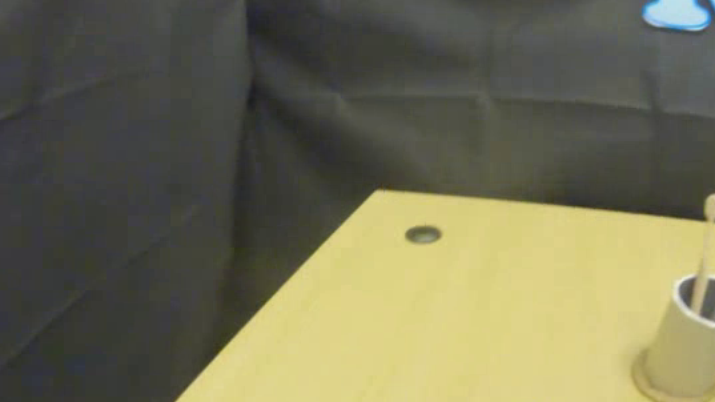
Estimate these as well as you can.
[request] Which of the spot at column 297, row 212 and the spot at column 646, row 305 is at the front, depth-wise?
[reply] The spot at column 646, row 305
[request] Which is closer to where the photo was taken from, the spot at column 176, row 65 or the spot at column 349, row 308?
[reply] The spot at column 349, row 308
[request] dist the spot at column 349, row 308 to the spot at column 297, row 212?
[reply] About 62.9 cm
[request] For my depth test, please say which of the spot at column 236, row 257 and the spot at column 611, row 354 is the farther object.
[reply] The spot at column 236, row 257
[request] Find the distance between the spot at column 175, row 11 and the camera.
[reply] About 78.8 cm
